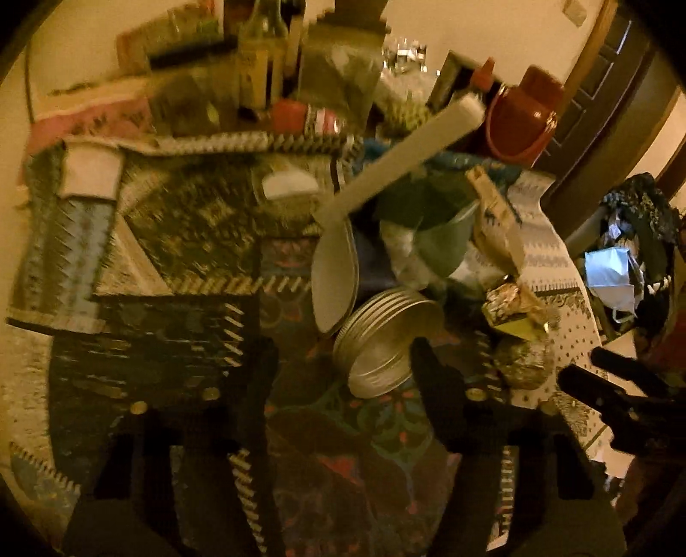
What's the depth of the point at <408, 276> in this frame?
approx. 14.8 centimeters

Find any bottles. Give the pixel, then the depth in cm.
<257, 64>, 23.8 centimeters

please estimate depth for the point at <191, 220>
approx. 21.1 centimeters

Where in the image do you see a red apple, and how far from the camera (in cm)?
red apple not visible

